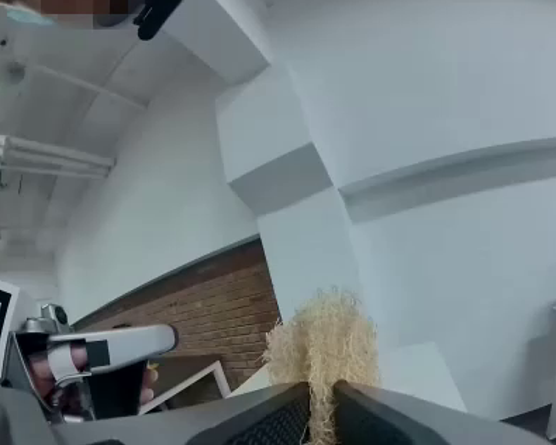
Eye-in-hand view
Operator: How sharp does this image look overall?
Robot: It looks rather soft, with fine detail smoothed away in places.
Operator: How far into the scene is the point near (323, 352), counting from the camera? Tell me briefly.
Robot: 9.2 centimeters or so.
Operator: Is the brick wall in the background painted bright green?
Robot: No, it's reddish-brown.
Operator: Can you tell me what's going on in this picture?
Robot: A gripper at the bottom holds a bundle of pale, straw-like fibers in a tilted view of a room with white walls, some brickwork, and a hand gripping a device at the left.
